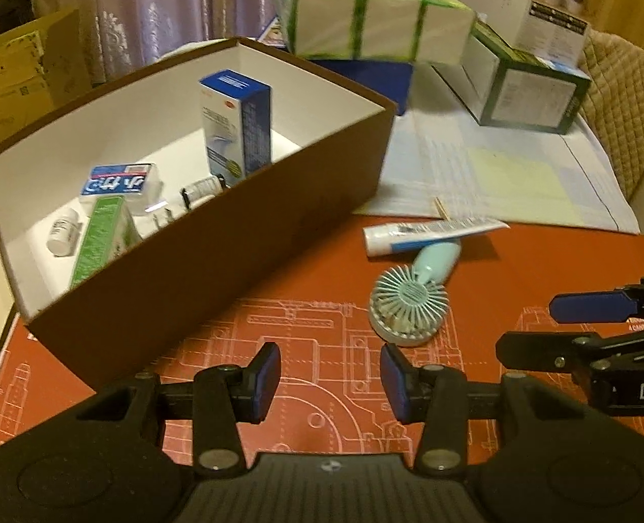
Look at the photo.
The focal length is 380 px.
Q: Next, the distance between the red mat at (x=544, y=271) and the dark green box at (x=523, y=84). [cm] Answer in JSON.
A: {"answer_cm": 31.2}
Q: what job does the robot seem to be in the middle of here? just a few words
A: sorting small items into a box
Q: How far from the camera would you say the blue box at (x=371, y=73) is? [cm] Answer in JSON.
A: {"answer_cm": 47.2}
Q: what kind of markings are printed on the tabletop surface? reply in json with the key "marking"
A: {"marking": "white technical line drawings"}
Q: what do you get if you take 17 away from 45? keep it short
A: 28
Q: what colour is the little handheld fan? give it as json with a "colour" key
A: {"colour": "mint green"}
